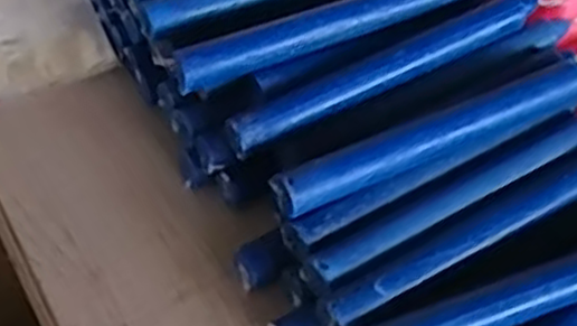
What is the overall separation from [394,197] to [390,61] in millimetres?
80

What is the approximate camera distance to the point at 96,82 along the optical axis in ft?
1.69

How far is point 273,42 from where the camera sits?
439mm

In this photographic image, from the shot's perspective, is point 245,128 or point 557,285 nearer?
point 557,285

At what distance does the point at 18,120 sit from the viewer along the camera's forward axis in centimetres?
49.9

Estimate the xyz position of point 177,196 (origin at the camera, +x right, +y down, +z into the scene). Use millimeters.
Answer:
(-64, 19, 464)

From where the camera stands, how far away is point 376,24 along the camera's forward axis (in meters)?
0.47

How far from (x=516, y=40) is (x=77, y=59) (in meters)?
0.27

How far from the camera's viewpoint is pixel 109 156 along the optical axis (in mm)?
477

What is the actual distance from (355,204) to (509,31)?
0.506 feet

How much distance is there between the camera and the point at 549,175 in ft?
1.43

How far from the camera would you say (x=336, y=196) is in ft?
1.32

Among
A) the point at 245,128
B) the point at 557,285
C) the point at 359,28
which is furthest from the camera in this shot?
the point at 359,28

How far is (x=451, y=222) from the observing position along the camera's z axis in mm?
407

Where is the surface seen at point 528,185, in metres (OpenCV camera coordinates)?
(0.126, 0.012, 0.429)

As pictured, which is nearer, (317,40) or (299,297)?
(299,297)

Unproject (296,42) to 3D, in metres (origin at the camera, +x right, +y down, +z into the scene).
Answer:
(0.005, -0.066, 0.446)

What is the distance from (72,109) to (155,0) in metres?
0.09

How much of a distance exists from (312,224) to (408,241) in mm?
48

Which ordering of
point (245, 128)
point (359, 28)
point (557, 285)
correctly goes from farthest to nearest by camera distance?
point (359, 28), point (245, 128), point (557, 285)

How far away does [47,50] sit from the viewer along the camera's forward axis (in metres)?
0.53

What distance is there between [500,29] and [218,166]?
0.607ft
